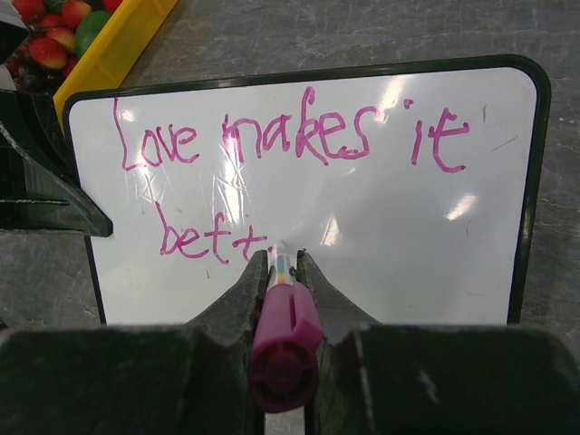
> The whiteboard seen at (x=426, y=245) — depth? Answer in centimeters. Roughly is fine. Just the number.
19
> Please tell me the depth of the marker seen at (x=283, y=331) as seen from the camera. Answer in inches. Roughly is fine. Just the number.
3
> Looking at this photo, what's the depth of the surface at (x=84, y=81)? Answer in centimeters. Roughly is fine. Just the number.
43
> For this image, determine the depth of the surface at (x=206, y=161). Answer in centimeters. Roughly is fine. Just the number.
23
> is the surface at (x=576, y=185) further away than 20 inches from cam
no
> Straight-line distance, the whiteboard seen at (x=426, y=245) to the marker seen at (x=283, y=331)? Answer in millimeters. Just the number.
142
